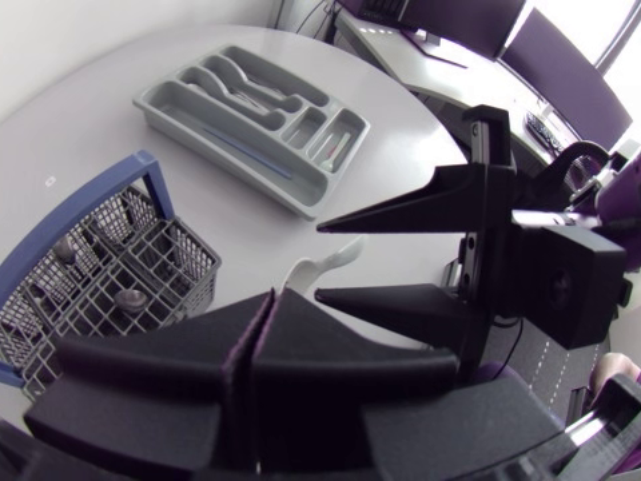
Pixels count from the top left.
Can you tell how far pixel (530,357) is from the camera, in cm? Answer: 147.3 cm
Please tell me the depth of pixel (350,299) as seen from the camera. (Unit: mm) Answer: 153 mm
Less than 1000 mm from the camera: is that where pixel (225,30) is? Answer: Yes
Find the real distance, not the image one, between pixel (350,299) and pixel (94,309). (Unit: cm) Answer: 20.3 cm
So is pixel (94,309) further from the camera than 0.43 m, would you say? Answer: No
